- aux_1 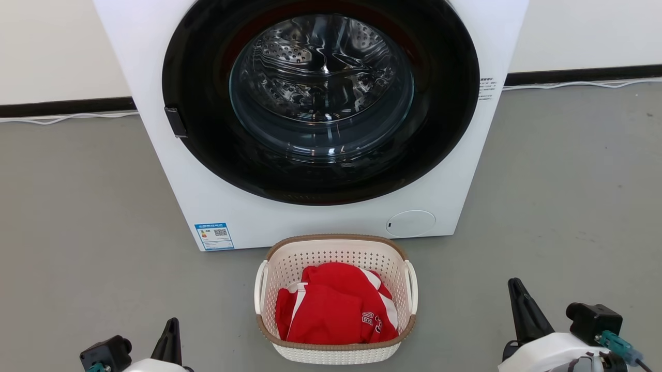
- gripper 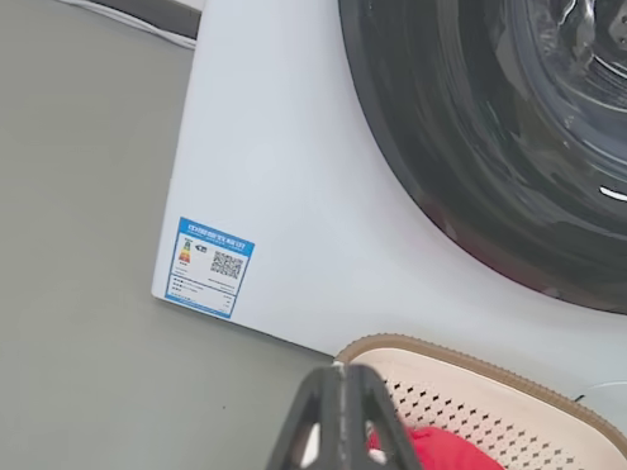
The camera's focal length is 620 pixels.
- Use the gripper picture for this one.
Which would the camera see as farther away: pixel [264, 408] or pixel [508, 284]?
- Pixel [264, 408].
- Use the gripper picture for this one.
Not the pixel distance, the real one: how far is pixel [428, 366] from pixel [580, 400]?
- 21 cm.
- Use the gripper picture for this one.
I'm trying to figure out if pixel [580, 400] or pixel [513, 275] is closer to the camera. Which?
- Pixel [513, 275].
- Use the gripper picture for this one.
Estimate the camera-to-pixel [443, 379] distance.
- 59 cm.
